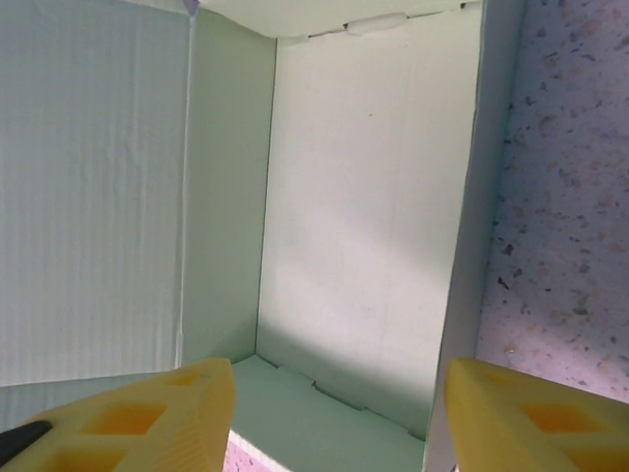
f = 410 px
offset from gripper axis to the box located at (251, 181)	3.7 centimetres to the left, then 1.2 centimetres up
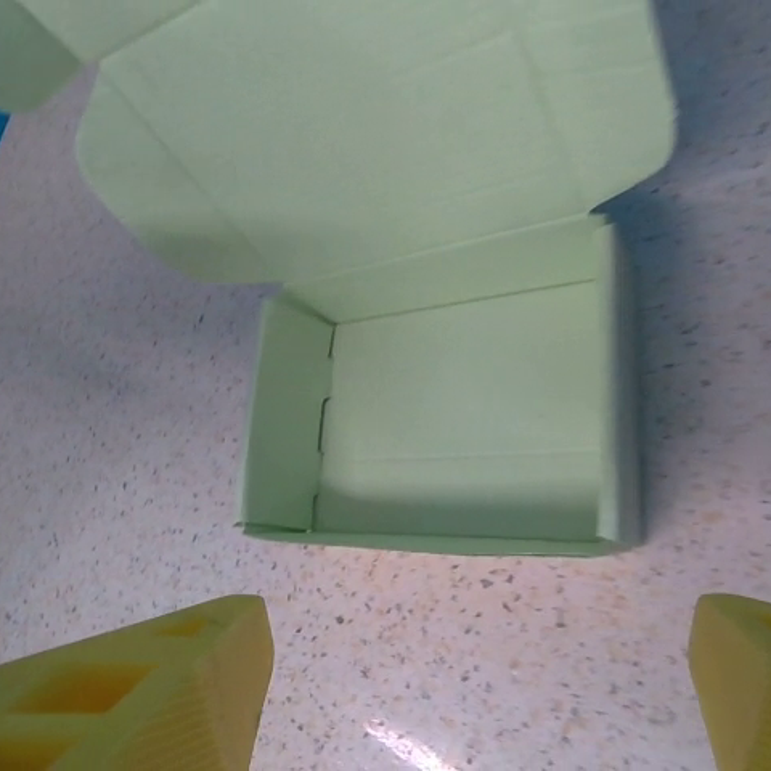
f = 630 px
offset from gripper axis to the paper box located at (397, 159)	2.6 centimetres to the left, then 4.9 centimetres up
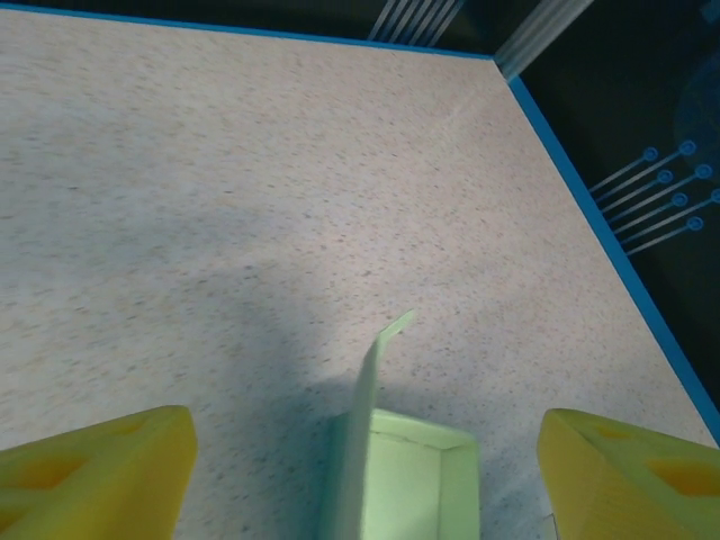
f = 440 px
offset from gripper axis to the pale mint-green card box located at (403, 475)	2.9 centimetres to the right, then 22.2 centimetres down
